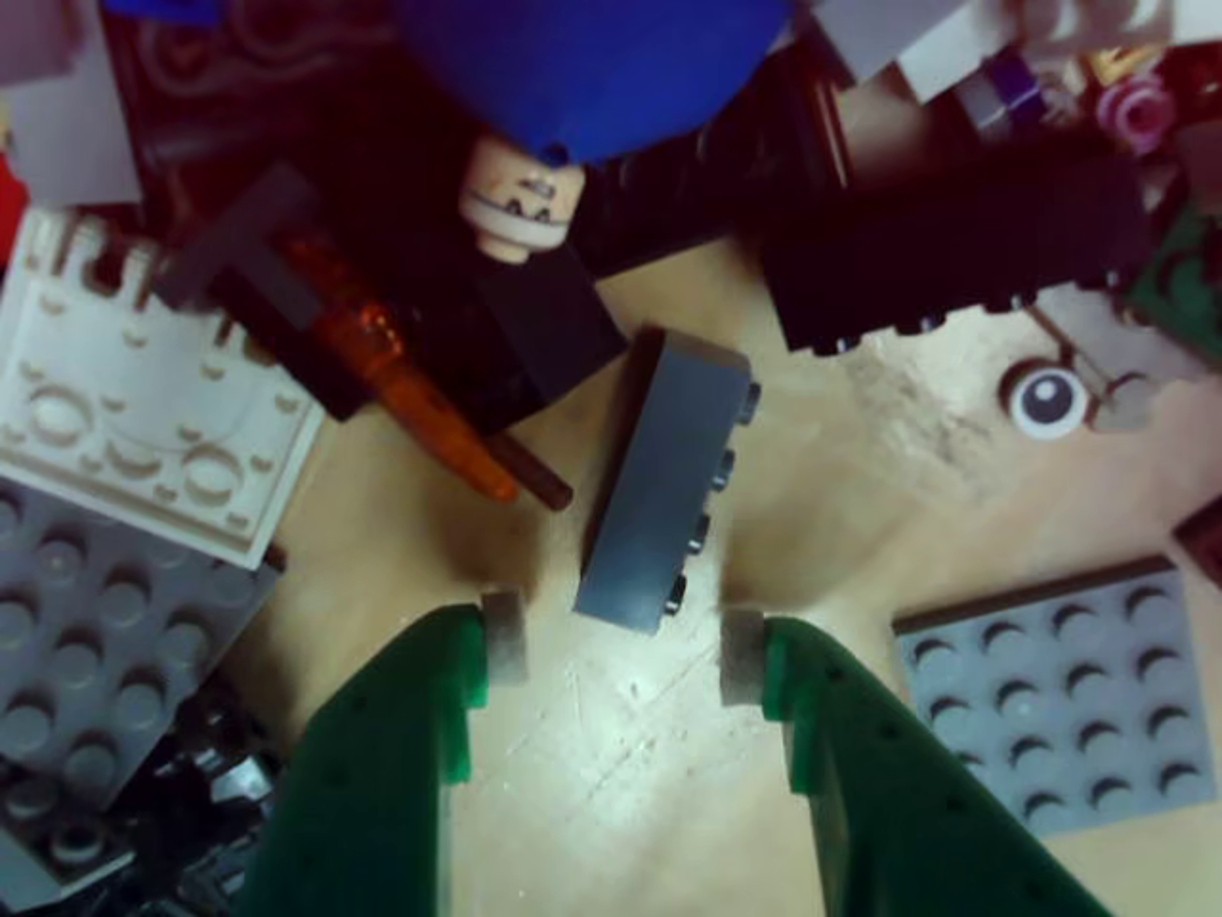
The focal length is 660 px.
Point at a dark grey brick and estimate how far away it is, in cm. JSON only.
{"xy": [659, 478], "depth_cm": 11.4}
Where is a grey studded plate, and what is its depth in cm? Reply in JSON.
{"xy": [1060, 681], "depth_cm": 12.8}
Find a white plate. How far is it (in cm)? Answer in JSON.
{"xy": [146, 411], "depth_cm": 10.2}
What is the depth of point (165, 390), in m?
0.102
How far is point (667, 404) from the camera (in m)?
0.110
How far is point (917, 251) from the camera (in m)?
0.091
